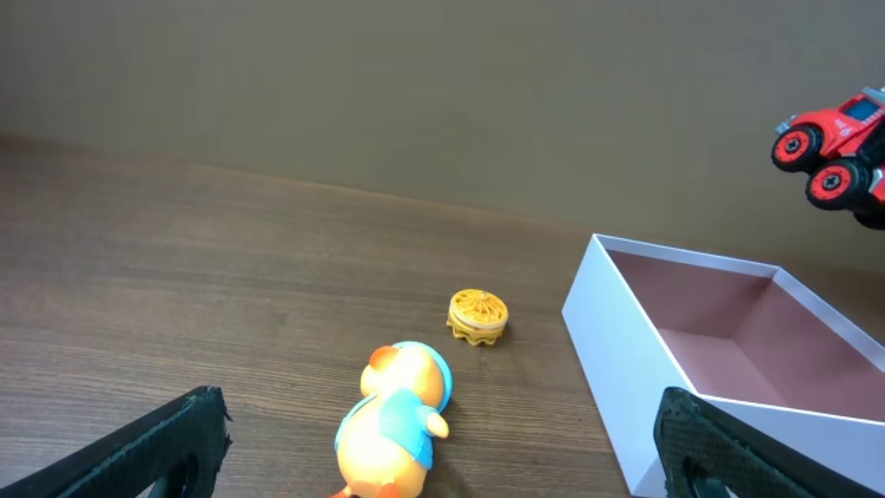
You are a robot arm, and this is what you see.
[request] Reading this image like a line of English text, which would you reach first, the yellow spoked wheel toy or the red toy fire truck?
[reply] the yellow spoked wheel toy
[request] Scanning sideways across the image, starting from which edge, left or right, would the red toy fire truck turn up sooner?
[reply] right
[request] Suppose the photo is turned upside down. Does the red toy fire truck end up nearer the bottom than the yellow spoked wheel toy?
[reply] yes
